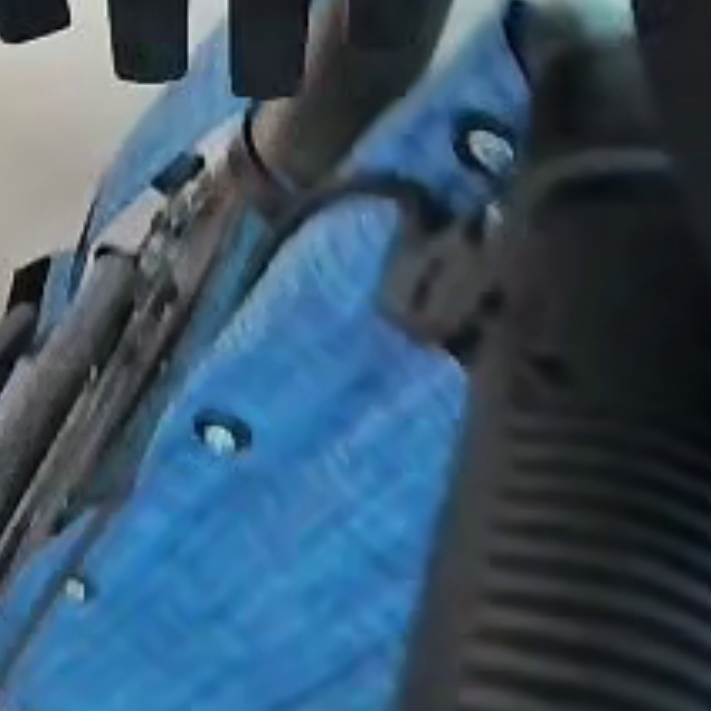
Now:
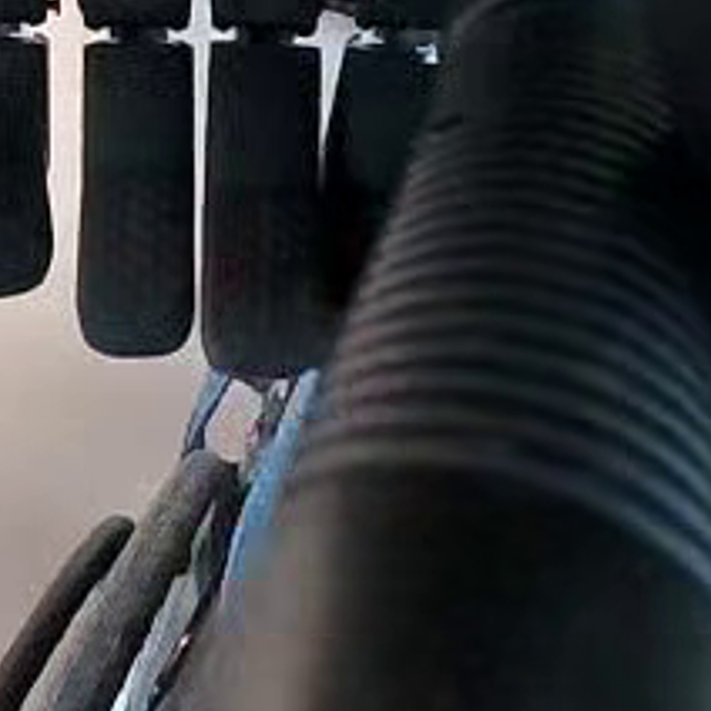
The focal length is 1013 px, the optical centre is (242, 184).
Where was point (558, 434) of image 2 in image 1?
on the gripper
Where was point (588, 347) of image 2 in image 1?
on the gripper
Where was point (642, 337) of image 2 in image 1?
on the gripper
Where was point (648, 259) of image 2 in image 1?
on the gripper
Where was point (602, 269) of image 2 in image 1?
on the gripper
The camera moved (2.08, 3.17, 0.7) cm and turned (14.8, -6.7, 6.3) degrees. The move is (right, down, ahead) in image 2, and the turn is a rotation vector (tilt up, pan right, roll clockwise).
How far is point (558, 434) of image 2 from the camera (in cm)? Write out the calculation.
Same point in image 1: it moves with the camera, so can't triangulate
Depth ~ 4.8 cm
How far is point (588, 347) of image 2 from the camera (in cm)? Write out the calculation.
Same point in image 1: it moves with the camera, so can't triangulate
Depth ~ 5.2 cm
